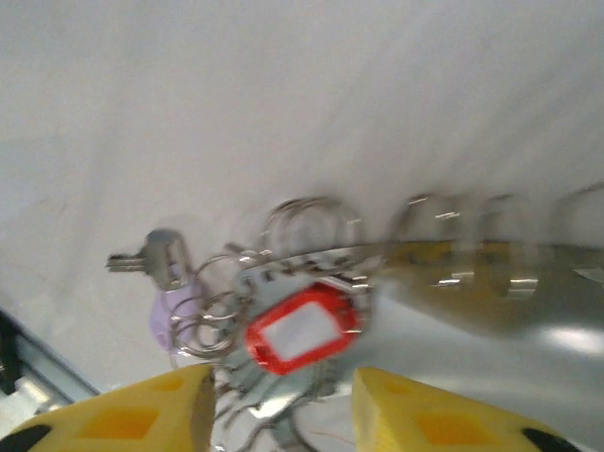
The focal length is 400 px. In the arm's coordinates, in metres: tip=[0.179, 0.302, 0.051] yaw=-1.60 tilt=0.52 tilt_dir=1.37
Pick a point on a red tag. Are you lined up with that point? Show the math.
Red tag: pixel (313, 324)
Where the gripper would land: (338, 316)
Gap right in the picture ≈ -0.009 m
Gap up in the picture ≈ -0.006 m
Picture right, in the arm's axes = (cos(yaw), sin(yaw)) = (cos(-1.60), sin(-1.60)) = (-0.029, -1.000)
Picture up, in the arm's axes = (-sin(yaw), cos(yaw)) = (1.000, -0.029)
Move = gap right × picture right + gap up × picture up = -0.009 × (-0.029, -1.000) + (-0.006) × (1.000, -0.029) = (-0.006, 0.009) m
New position = tip + move = (0.179, 0.302) + (-0.006, 0.009) = (0.173, 0.311) m
Length of the move = √((-0.006)² + 0.009²) = 0.011 m
Lined up (within 0.02 m)? 0.011 < 0.02, so yes
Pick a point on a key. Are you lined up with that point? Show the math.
Key: pixel (162, 258)
Where the gripper would land: (338, 316)
Gap right in the picture ≈ -0.078 m
Gap up in the picture ≈ 0.000 m
Picture right, in the arm's axes = (cos(yaw), sin(yaw)) = (cos(-1.60), sin(-1.60)) = (-0.029, -1.000)
Picture up, in the arm's axes = (-sin(yaw), cos(yaw)) = (1.000, -0.029)
Move = gap right × picture right + gap up × picture up = -0.078 × (-0.029, -1.000) + 0.000 × (1.000, -0.029) = (0.002, 0.078) m
New position = tip + move = (0.179, 0.302) + (0.002, 0.078) = (0.181, 0.380) m
Length of the move = √(0.002² + 0.078²) = 0.078 m
Lined up (within 0.02 m)? 0.078 ≥ 0.02, so no
